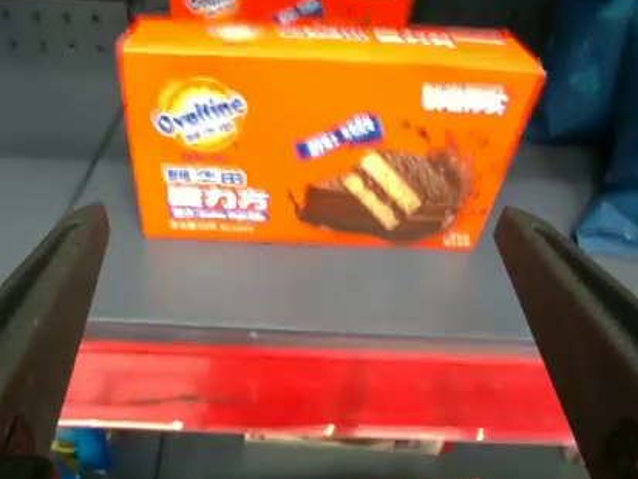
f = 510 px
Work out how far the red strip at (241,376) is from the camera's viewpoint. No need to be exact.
About 23 cm from the camera.
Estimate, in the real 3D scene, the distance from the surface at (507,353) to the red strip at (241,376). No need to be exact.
Straight line: 12 cm.
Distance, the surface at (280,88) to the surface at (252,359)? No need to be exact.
Approximately 12 cm.
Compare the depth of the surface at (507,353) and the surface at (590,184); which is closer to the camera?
The surface at (507,353) is closer.
